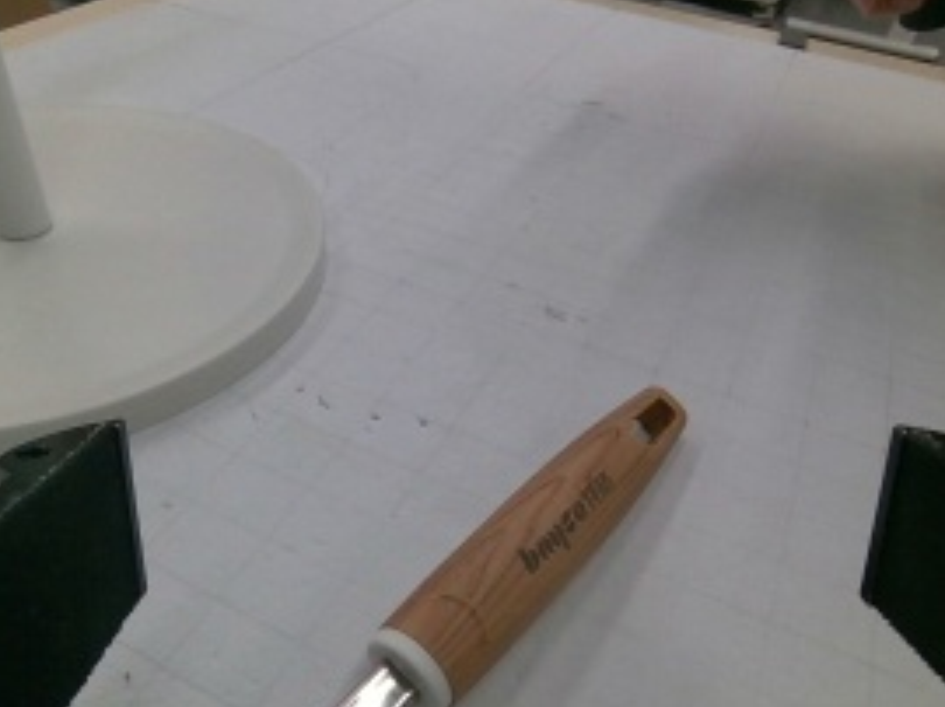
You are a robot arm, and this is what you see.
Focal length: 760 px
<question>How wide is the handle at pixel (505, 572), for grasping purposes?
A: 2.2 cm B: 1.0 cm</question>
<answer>A</answer>
